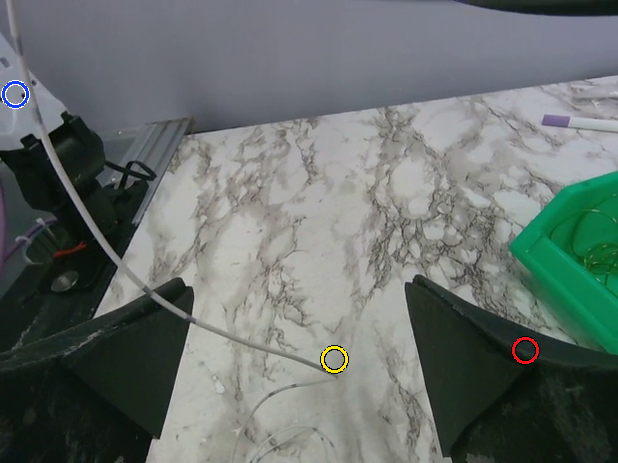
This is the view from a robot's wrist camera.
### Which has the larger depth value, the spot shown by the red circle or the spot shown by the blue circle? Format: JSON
{"answer": "spot shown by the blue circle"}

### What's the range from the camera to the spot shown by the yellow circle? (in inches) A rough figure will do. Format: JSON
{"answer_in": 12}

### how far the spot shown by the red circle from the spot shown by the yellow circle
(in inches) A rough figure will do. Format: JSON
{"answer_in": 10}

